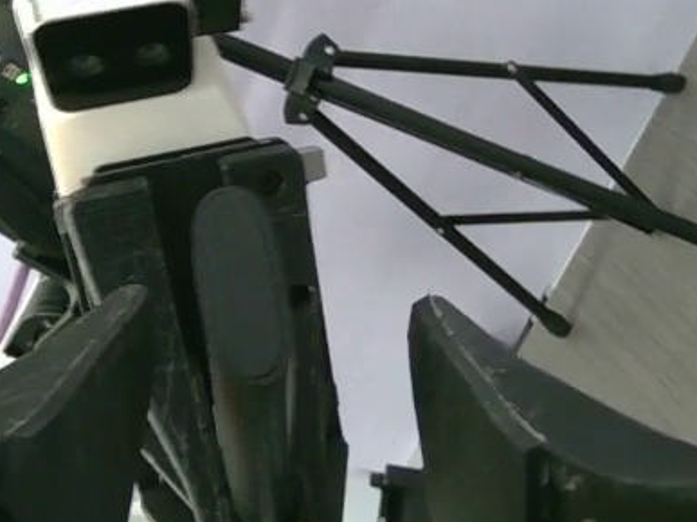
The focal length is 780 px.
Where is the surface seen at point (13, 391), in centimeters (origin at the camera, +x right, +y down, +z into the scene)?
(-4.0, 1.5, 9.0)

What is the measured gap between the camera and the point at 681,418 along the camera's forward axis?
52.6 cm

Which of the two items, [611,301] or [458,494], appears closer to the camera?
[458,494]

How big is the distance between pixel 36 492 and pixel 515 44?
72.0cm

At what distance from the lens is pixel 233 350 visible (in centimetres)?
13.4

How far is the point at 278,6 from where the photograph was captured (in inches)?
27.88

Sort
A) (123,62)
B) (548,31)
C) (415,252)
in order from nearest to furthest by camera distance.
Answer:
(123,62), (548,31), (415,252)

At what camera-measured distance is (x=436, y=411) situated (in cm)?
12.3

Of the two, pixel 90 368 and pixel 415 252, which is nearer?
pixel 90 368

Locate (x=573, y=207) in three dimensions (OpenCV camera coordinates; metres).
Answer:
(0.194, -0.047, 0.690)

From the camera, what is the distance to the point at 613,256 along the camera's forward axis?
2.202 ft

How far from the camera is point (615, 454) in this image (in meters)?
0.073

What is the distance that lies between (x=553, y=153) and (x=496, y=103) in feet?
0.260

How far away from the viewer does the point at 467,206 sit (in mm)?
795

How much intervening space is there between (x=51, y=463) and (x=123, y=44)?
14.1 cm

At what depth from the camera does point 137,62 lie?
0.679ft

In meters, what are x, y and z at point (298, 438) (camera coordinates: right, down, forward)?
(-0.013, 0.042, 0.190)

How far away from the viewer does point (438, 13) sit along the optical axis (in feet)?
2.365

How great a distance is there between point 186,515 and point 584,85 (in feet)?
1.898

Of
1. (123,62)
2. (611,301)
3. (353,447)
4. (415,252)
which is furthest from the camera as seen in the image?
(353,447)

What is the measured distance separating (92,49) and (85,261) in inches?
2.20

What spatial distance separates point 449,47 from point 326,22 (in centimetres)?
11.8

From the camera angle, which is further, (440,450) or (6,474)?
(440,450)
